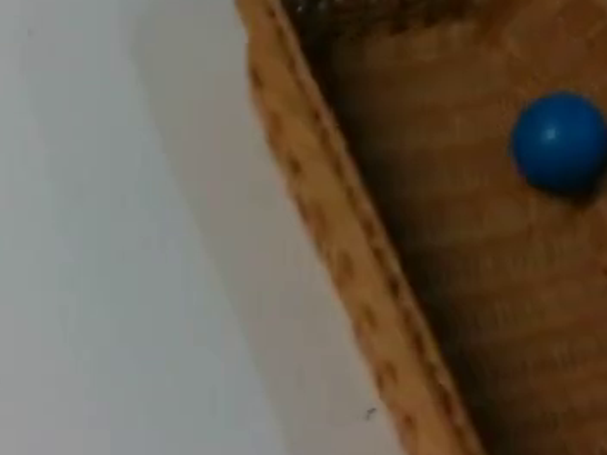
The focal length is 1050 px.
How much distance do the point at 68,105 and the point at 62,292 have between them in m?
0.09

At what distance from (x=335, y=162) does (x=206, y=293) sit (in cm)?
7.6

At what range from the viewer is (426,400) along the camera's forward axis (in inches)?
15.33

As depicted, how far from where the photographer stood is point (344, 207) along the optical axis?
418 mm

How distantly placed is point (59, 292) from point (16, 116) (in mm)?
84

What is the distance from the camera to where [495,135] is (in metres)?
0.54

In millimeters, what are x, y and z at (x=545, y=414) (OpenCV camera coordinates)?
(104, 81, 460)

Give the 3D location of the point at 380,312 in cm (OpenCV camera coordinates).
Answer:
(3.0, 3.4, 41.7)

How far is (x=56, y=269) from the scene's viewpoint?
0.41 metres

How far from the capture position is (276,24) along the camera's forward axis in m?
0.44

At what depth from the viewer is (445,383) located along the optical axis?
381 millimetres

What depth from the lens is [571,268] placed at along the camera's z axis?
509 mm

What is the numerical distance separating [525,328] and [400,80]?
13.9 cm

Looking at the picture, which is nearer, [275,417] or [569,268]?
[275,417]

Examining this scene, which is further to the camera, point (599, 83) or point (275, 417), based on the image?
point (599, 83)

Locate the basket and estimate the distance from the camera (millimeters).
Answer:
[388, 323], 406 millimeters

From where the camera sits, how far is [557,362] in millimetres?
476

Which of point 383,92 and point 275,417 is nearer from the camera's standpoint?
point 275,417

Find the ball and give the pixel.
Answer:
[561, 142]
